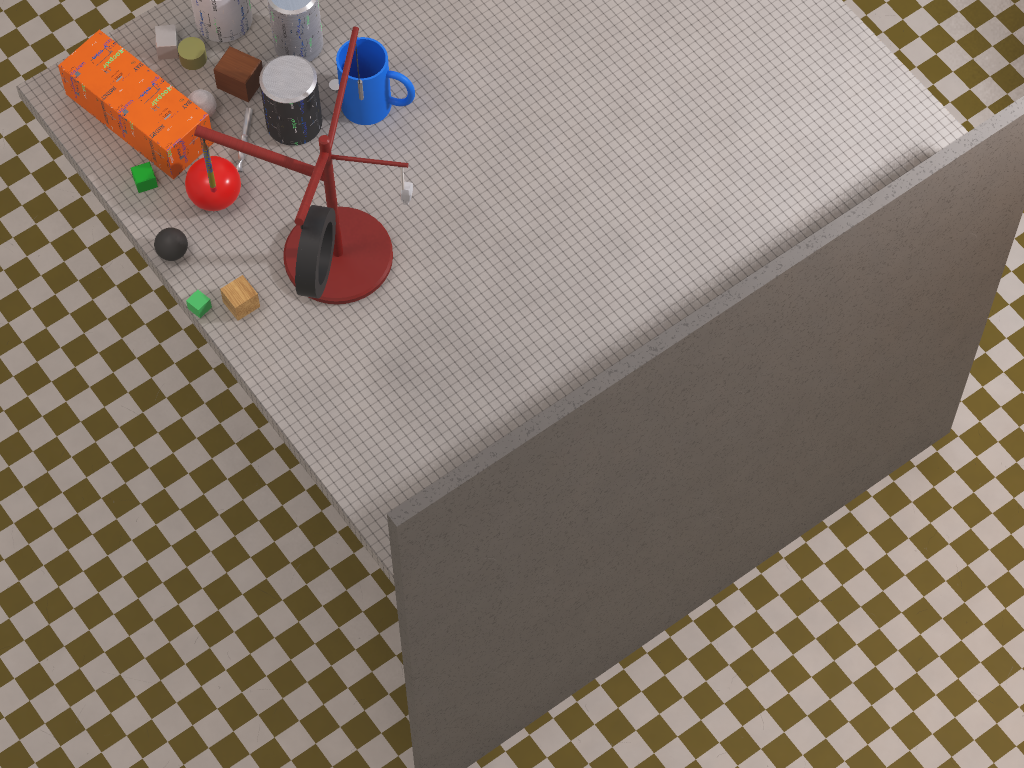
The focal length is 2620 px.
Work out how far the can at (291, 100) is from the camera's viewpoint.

3.3 m

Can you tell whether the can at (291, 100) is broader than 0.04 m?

yep

